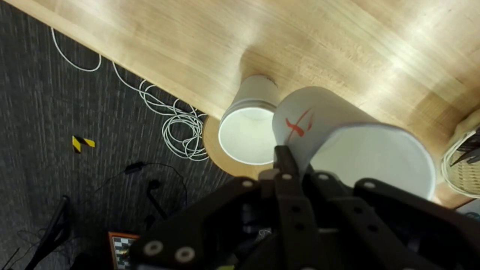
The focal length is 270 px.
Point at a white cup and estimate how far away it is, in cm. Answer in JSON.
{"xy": [352, 146], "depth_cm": 20.6}
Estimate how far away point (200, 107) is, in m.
0.418
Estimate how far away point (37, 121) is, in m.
1.741
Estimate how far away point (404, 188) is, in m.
0.160
